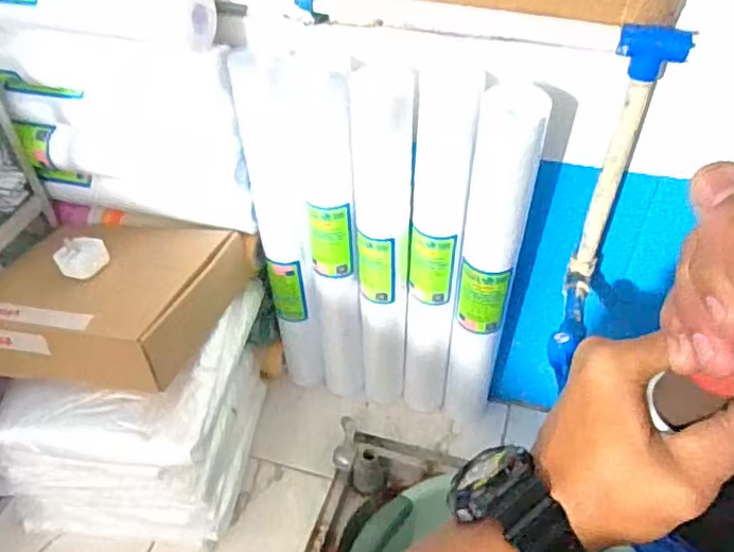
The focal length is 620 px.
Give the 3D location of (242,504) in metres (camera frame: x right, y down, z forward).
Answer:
(-0.165, 0.302, 0.826)

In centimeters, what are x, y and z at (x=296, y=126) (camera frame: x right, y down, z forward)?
(-7.3, -15.4, 64.7)

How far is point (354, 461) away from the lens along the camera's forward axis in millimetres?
827

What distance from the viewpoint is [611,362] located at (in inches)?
11.13

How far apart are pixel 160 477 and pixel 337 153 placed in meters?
0.398

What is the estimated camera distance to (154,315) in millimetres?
636

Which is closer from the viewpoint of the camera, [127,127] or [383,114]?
[383,114]

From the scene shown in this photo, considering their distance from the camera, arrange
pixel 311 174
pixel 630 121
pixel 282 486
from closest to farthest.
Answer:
pixel 630 121
pixel 311 174
pixel 282 486

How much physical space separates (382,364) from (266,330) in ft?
0.562

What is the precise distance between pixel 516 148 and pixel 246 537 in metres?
0.580

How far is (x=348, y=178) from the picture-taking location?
67.6 cm

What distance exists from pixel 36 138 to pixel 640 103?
0.679 meters

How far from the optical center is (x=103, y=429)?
66.4 centimetres

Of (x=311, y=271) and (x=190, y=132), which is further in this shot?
(x=311, y=271)

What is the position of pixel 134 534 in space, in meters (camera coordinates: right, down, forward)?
(-0.283, 0.313, 0.758)

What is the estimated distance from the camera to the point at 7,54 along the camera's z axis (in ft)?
2.226

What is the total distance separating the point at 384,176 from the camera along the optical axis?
2.152ft

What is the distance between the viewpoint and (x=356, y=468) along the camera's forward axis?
2.699 ft

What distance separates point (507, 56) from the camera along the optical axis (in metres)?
0.593

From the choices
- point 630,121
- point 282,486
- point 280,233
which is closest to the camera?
point 630,121

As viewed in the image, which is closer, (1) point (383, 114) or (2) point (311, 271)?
(1) point (383, 114)

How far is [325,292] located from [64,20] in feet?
1.365

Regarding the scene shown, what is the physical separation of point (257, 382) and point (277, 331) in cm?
7.7
